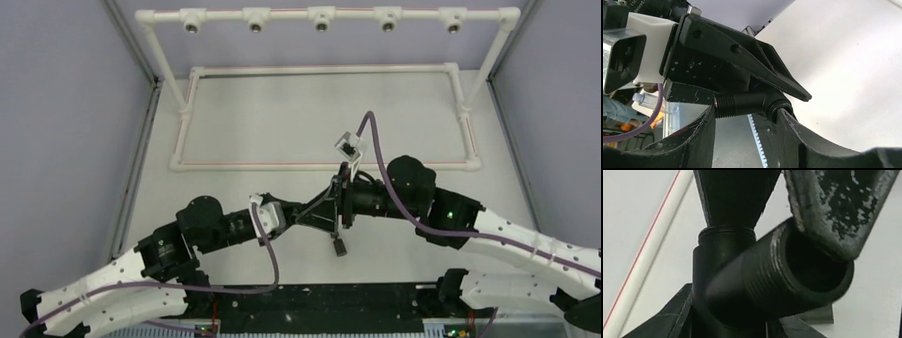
- the faucet at 740,305 lateral displacement (centimetres; positive means left): -0.3
